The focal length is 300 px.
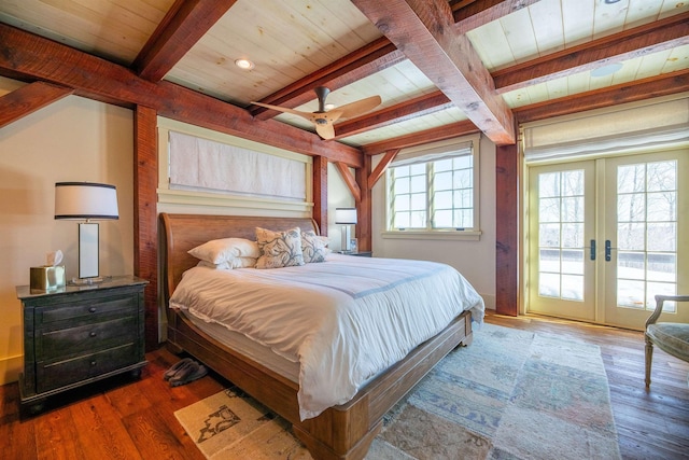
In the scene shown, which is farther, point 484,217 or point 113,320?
point 484,217

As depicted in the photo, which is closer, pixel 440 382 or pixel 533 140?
pixel 440 382

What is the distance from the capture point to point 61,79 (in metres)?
2.29

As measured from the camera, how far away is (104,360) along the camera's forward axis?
82.7 inches

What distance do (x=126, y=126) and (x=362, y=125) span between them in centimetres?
262

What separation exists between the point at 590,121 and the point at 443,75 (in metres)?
2.37

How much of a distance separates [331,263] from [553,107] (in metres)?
3.22

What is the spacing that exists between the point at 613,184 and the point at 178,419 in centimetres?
473

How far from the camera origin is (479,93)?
2539 millimetres

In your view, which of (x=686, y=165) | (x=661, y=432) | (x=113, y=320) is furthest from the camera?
(x=686, y=165)

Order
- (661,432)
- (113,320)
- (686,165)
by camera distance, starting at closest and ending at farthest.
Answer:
(661,432), (113,320), (686,165)

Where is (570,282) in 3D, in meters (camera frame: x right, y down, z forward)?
(2.83, 0.66, 3.73)

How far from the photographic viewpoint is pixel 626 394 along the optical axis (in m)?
2.04

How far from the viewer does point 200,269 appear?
265 cm

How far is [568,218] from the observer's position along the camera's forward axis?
371 centimetres

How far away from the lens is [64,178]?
8.07ft

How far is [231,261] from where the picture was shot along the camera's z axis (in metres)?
2.78

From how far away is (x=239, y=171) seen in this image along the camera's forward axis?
3.63 meters

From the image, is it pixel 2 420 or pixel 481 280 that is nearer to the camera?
pixel 2 420

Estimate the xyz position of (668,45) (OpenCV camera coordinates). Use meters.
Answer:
(2.37, -1.35, 2.18)

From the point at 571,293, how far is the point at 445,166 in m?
2.36

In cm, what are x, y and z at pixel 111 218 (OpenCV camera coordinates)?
(-176, -9, 224)

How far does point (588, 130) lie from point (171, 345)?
16.2 feet
